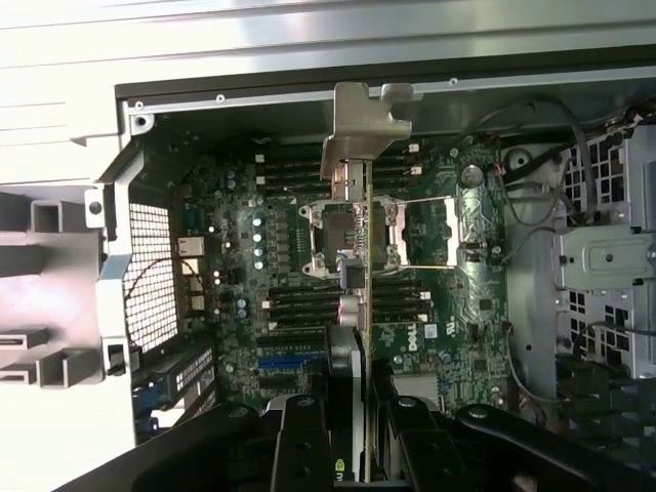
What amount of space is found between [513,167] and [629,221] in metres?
0.12

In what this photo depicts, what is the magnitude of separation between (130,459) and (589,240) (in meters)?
0.33

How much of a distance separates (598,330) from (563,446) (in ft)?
1.06

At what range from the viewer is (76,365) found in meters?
0.39

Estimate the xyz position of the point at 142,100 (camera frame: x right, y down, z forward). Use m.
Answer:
(-0.110, -0.090, 0.240)

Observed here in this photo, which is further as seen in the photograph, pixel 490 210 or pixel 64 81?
pixel 64 81

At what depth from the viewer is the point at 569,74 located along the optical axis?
23.3 cm

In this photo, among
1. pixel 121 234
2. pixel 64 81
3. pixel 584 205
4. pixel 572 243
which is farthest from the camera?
pixel 64 81

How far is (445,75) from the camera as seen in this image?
234 millimetres

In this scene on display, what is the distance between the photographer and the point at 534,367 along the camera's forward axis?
398mm

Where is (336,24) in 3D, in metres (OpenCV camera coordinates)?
(0.010, -0.227, 0.400)

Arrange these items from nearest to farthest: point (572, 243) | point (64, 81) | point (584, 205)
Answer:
1. point (572, 243)
2. point (584, 205)
3. point (64, 81)

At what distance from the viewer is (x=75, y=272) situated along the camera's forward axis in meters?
0.41

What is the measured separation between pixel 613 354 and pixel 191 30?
491mm

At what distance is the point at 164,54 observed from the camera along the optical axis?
0.41 metres

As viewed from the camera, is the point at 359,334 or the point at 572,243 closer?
the point at 359,334

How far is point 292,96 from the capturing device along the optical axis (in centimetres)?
23.7

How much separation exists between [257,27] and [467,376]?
40.3 cm

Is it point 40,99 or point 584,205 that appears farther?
point 40,99

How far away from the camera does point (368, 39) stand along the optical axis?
0.40 m

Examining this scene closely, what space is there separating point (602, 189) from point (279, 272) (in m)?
0.29

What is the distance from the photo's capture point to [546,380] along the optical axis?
0.40 metres

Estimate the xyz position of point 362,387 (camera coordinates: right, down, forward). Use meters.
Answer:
(0.012, 0.046, 0.134)
